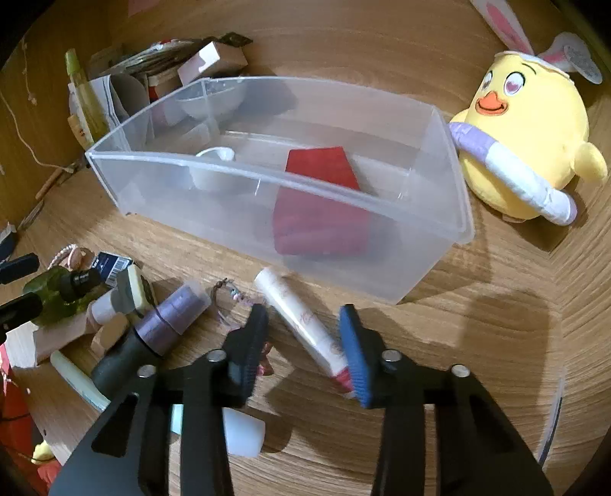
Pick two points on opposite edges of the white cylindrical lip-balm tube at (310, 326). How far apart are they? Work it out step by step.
Physical span ≈ 1.4 cm
Edge pixels: (297, 338), (319, 320)
Apparent span = √((319 − 297)² + (338 − 320)²) = 28 px
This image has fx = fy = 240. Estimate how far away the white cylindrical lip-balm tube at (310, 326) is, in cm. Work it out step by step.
Distance = focal length × physical span ÷ apparent span = 240 × 1.4 ÷ 28 = 12.0 cm
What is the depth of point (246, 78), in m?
0.188
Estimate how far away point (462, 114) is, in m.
0.207
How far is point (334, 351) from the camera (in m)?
0.106
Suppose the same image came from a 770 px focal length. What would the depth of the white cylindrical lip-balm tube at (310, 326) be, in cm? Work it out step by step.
Distance = focal length × physical span ÷ apparent span = 770 × 1.4 ÷ 28 = 38.5 cm
